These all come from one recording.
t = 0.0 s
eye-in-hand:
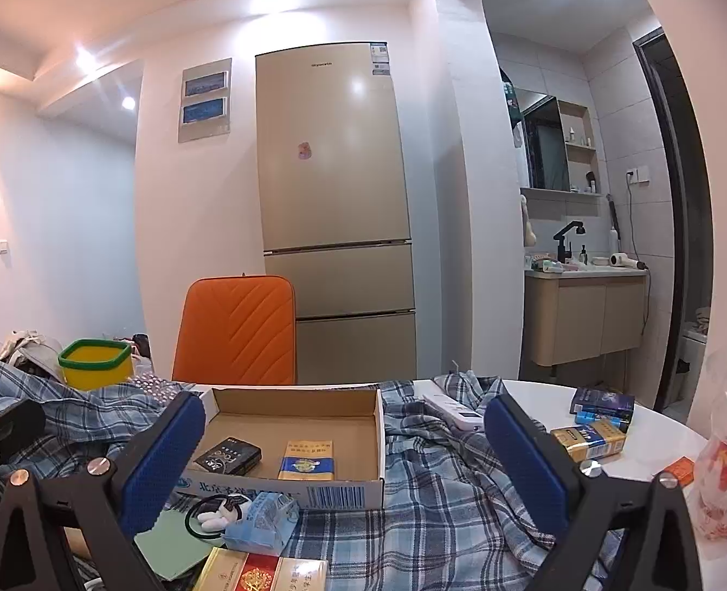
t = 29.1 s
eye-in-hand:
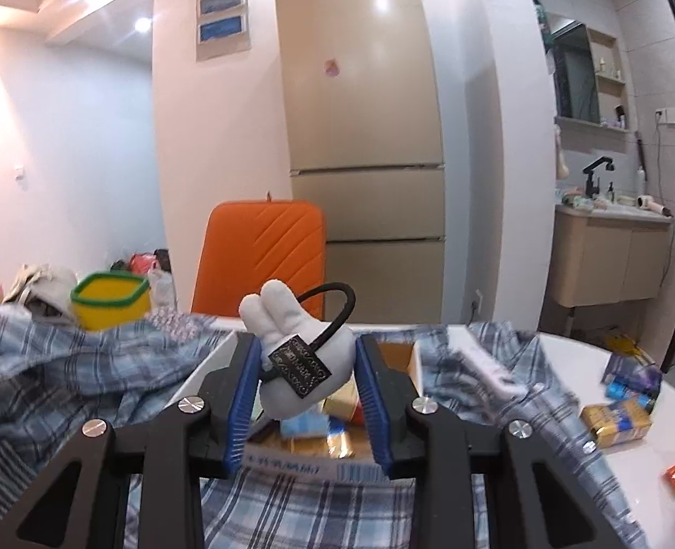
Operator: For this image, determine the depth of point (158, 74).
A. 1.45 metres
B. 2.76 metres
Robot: A
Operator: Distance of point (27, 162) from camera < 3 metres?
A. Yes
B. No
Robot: A
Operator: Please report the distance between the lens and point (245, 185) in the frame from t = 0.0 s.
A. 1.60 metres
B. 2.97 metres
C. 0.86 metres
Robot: A
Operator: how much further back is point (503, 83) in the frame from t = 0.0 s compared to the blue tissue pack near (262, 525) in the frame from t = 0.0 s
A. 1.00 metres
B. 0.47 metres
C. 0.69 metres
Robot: A
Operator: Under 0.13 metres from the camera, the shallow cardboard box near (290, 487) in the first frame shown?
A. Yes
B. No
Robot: B
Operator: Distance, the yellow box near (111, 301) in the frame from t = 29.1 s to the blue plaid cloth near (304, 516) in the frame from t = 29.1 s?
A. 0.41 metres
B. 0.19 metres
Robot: A
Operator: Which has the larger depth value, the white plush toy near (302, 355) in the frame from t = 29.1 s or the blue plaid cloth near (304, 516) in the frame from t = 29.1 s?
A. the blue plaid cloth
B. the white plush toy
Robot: A
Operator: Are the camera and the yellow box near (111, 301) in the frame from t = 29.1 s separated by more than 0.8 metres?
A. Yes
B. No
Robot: B
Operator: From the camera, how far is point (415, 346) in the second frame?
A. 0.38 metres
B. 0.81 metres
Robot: A
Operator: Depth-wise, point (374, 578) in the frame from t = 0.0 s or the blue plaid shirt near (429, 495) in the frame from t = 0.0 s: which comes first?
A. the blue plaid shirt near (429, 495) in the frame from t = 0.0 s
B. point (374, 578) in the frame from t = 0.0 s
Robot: B
